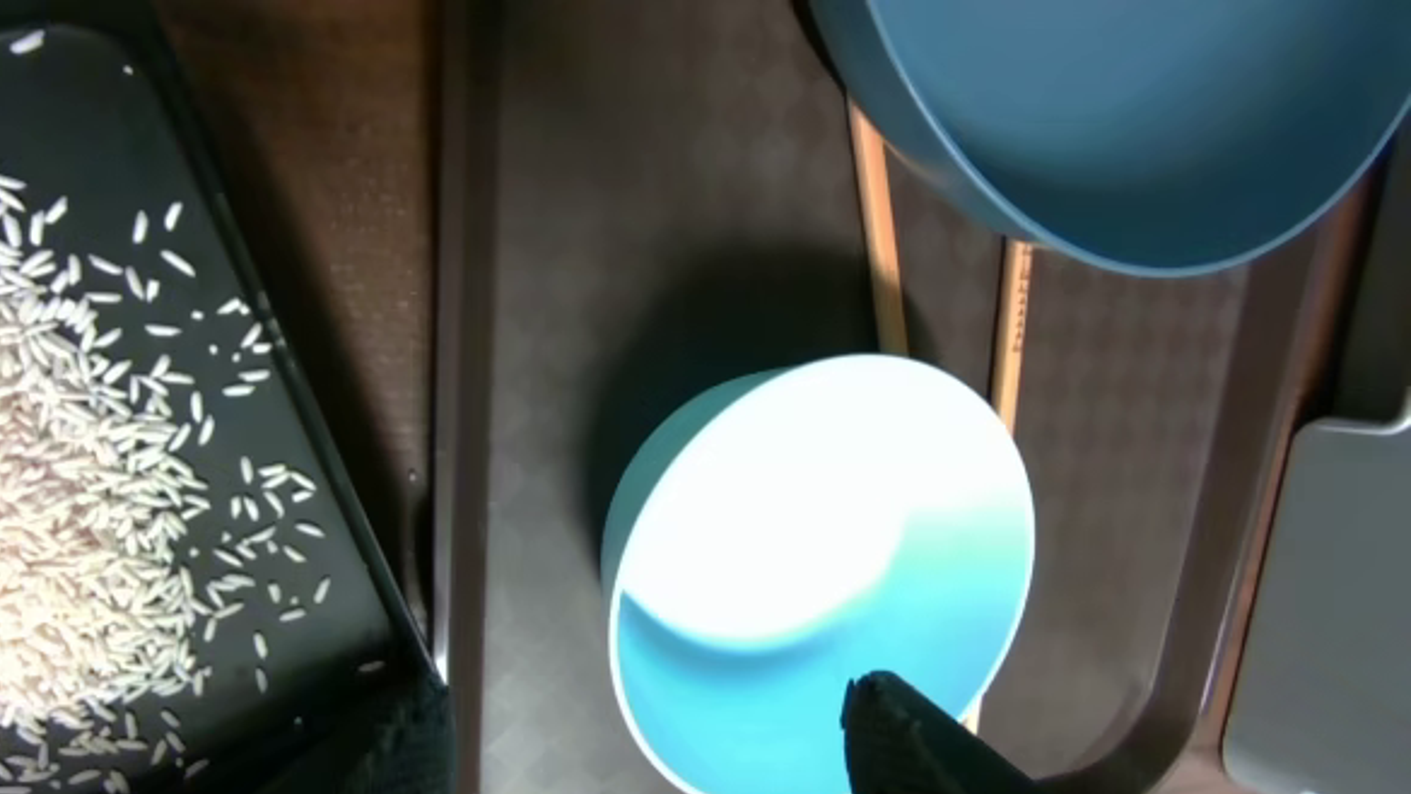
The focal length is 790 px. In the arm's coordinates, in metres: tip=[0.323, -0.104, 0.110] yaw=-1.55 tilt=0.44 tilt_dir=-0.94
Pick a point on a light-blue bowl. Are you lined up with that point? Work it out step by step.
Light-blue bowl: at (818, 539)
Going straight down, the gripper lands at: (479, 476)
Error right in the image ≈ 0.100 m
Error up in the image ≈ -0.028 m
Image right, in the arm's axes = (cos(yaw), sin(yaw)) = (cos(-1.55), sin(-1.55)) = (0.021, -1.000)
Image up, in the arm's axes = (-sin(yaw), cos(yaw)) = (1.000, 0.021)
Move = error right · image right + error up · image up = 0.100 · (0.021, -1.000) + (-0.028) · (1.000, 0.021) = (-0.026, -0.101) m
Goal = tip + move = (0.323, -0.104) + (-0.026, -0.101) = (0.297, -0.205) m
Length of the move = √((-0.026)² + (-0.101)²) = 0.104 m
Lined up (within 0.02 m)? 0.104 ≥ 0.02, so no
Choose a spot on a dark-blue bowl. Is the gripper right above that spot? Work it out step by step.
Dark-blue bowl: at (1146, 131)
Going straight down, the gripper lands at: (479, 476)
Error right in the image ≈ 0.198 m
Error up in the image ≈ 0.094 m
Image right, in the arm's axes = (cos(yaw), sin(yaw)) = (cos(-1.55), sin(-1.55)) = (0.021, -1.000)
Image up, in the arm's axes = (-sin(yaw), cos(yaw)) = (1.000, 0.021)
Move = error right · image right + error up · image up = 0.198 · (0.021, -1.000) + 0.094 · (1.000, 0.021) = (0.098, -0.196) m
Goal = tip + move = (0.323, -0.104) + (0.098, -0.196) = (0.421, -0.300) m
Length of the move = √(0.098² + (-0.196)²) = 0.219 m
Lined up (within 0.02 m)? 0.219 ≥ 0.02, so no
